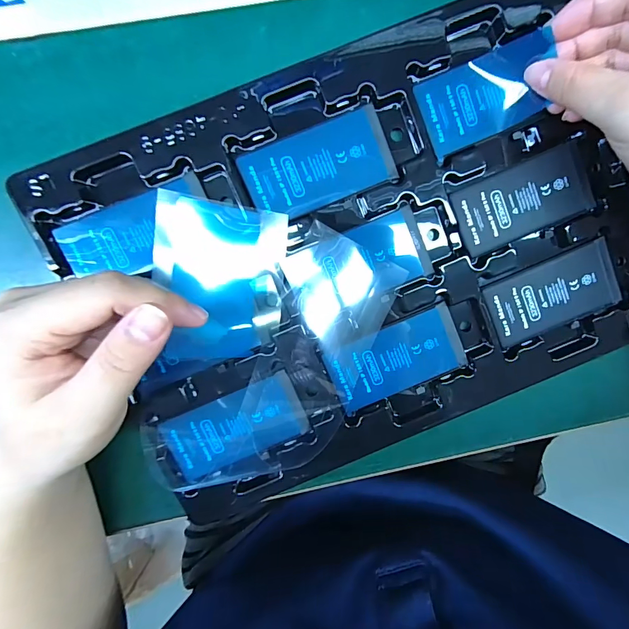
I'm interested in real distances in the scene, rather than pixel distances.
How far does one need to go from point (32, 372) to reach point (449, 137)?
0.234 m

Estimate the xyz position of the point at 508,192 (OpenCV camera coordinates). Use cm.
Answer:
(12.0, -7.5, 22.4)

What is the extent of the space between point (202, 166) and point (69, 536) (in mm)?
216

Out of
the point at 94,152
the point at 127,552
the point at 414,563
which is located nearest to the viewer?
the point at 414,563

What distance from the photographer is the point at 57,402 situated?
17.2cm

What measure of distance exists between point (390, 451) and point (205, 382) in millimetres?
131

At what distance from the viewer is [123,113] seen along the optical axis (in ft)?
0.772

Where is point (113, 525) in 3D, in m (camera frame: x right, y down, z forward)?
(-0.128, 0.138, 0.275)

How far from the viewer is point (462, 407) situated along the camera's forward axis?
0.784ft

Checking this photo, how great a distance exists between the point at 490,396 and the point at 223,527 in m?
0.282

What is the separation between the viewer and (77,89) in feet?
0.768

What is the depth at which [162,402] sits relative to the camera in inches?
9.91

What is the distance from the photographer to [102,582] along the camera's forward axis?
268mm

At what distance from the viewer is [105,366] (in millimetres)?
164

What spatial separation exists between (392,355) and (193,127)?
17.2 cm

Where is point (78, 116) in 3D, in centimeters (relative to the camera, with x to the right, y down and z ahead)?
(-12.9, -11.1, 23.8)

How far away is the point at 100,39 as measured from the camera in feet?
0.757

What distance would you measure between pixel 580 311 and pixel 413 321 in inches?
4.32

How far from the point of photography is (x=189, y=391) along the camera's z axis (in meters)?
0.250

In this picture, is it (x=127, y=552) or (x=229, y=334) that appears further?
(x=127, y=552)

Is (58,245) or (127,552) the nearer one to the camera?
(58,245)

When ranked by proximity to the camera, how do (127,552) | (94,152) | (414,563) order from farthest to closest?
(127,552) > (94,152) > (414,563)

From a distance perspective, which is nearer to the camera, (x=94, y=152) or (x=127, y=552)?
(x=94, y=152)
